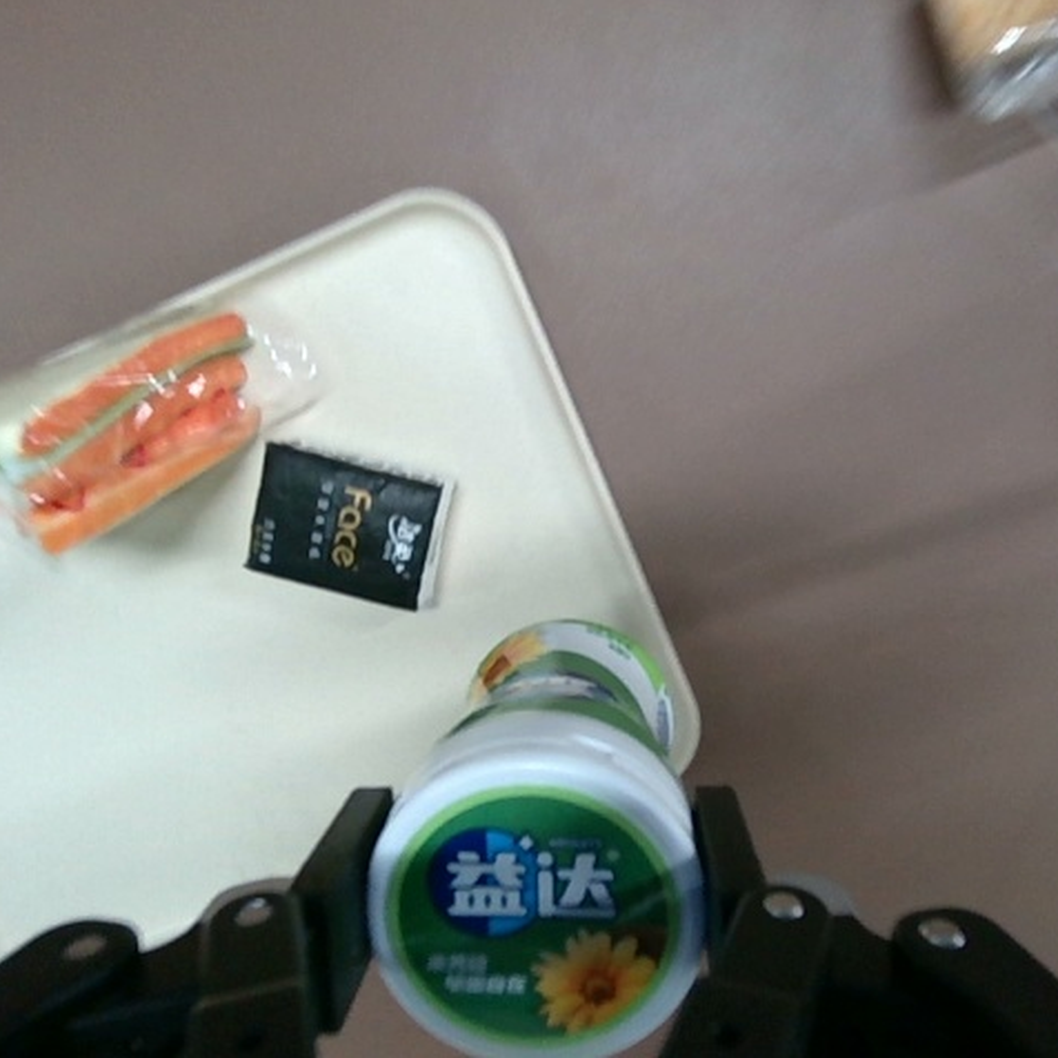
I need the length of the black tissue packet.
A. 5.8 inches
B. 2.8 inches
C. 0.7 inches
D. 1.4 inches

B

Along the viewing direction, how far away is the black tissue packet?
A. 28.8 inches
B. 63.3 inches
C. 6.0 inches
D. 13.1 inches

D

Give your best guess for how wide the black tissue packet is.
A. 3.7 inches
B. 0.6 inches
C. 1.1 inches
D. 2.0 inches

D

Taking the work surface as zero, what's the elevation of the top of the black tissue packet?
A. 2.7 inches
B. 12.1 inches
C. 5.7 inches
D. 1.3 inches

D

